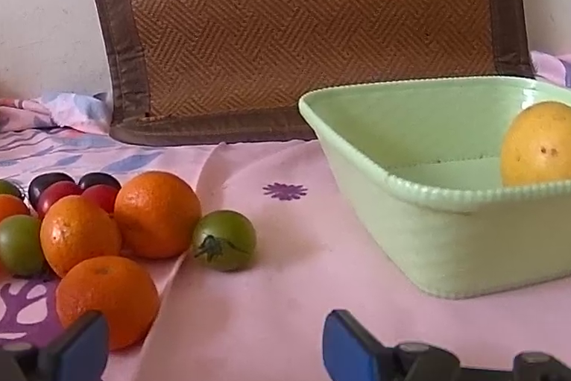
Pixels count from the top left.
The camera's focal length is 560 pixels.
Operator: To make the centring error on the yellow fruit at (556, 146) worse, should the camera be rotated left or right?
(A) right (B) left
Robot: B
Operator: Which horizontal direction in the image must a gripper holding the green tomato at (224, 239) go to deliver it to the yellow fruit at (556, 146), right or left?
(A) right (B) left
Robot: A
